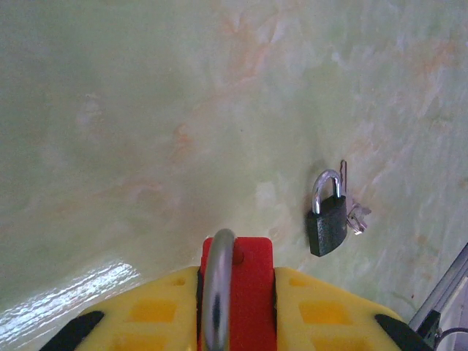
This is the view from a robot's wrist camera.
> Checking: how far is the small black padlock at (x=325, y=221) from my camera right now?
16.9 centimeters
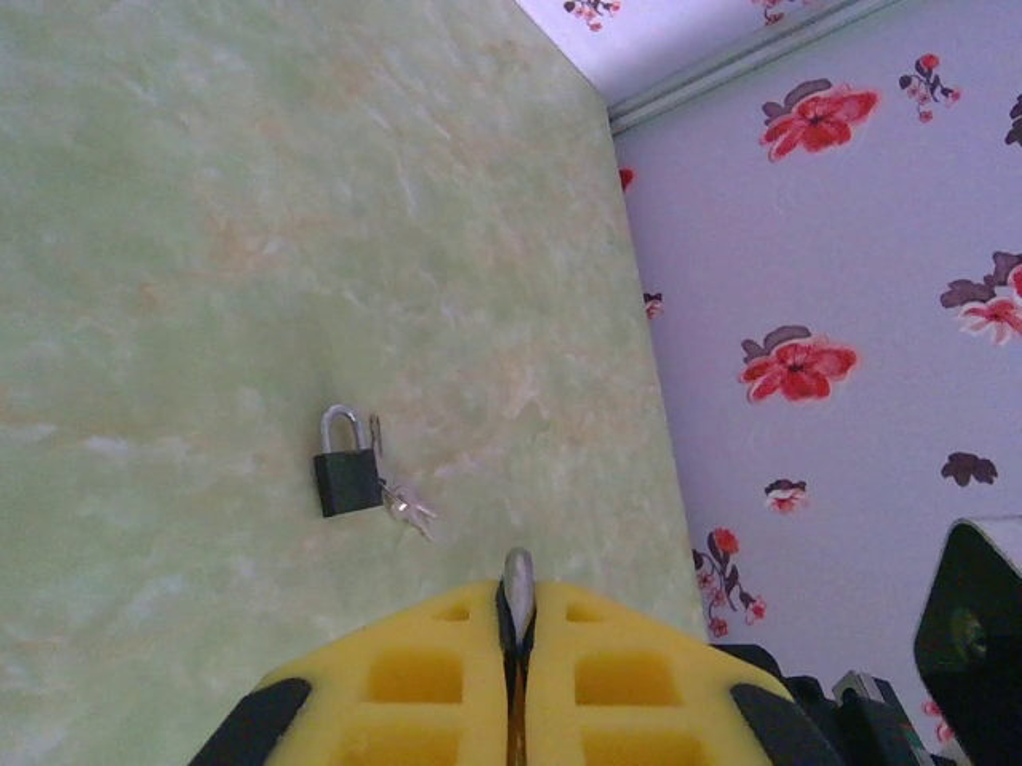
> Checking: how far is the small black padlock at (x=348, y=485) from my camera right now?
28.4 centimeters
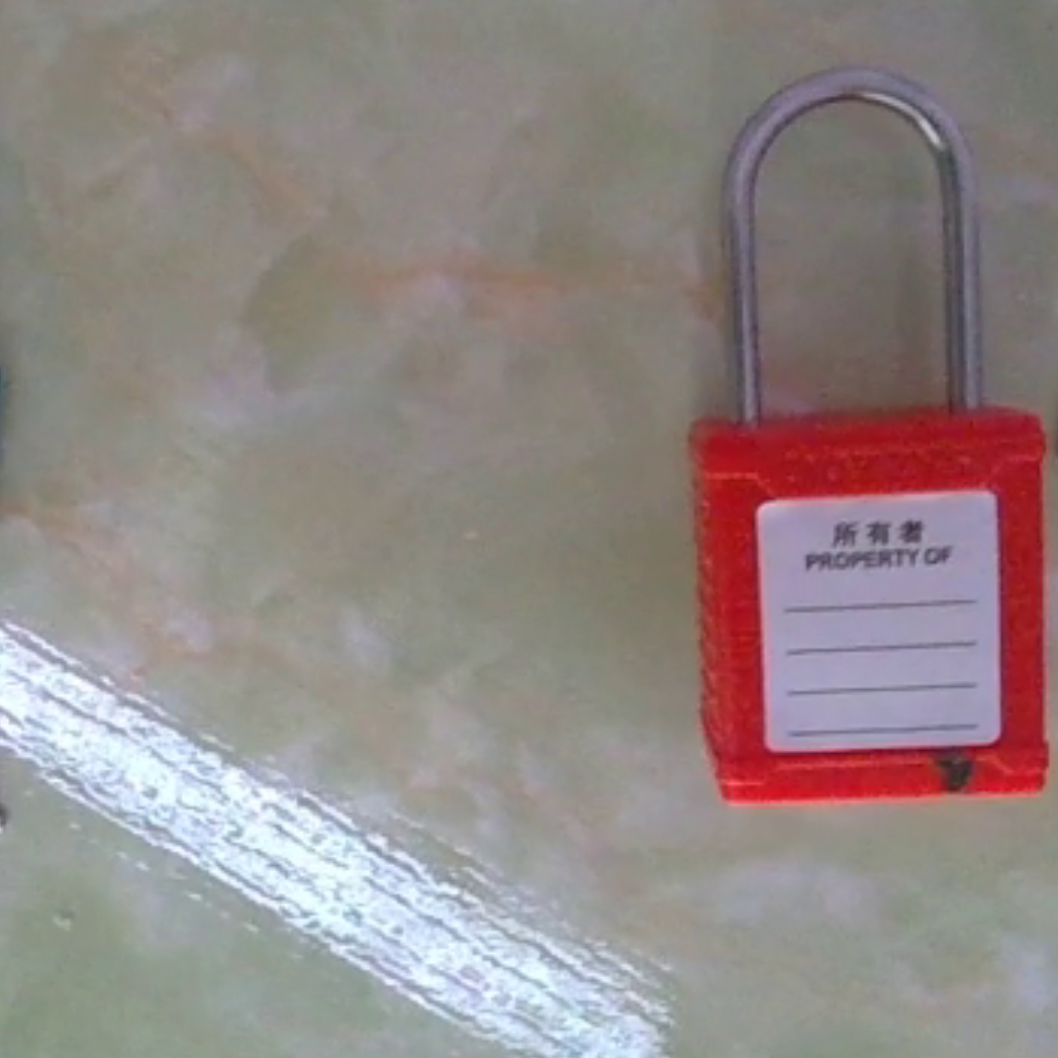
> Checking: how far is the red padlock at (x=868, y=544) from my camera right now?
13.6 centimeters
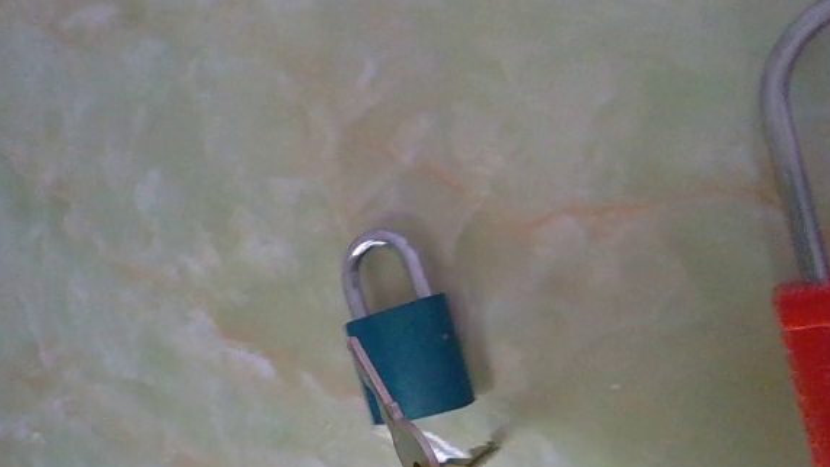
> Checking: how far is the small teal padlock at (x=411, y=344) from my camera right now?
11.9 centimeters
